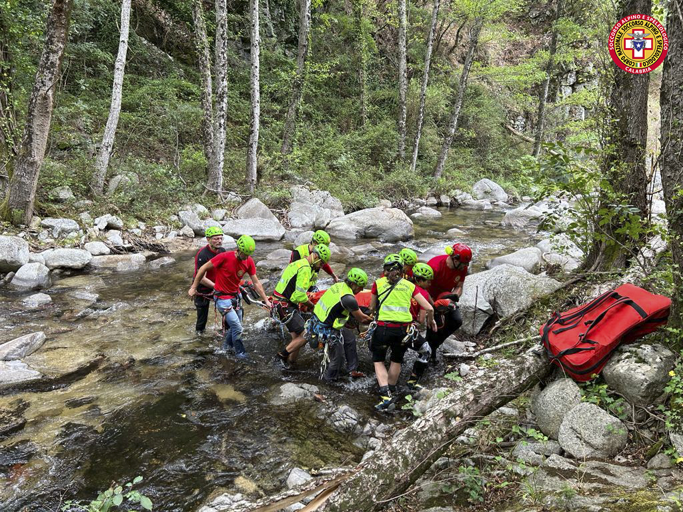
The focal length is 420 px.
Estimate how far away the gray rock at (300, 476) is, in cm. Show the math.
Opposite edges: (286, 478), (312, 478)
Real size ≈ 23.8 cm
Size in pixels = 312 − 286 = 26 px
Distance = focal length × real size ÷ size in pixels = 420 × 23.8 ÷ 26 = 384.5 cm
